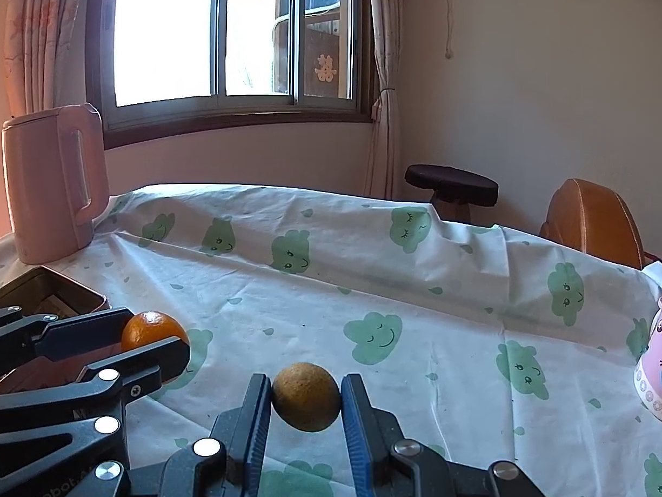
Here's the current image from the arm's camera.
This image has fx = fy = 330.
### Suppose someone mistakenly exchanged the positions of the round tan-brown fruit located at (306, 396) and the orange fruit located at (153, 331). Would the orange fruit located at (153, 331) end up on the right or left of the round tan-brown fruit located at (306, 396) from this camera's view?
right

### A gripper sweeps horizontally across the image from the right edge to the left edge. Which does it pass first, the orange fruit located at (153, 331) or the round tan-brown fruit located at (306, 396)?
the round tan-brown fruit

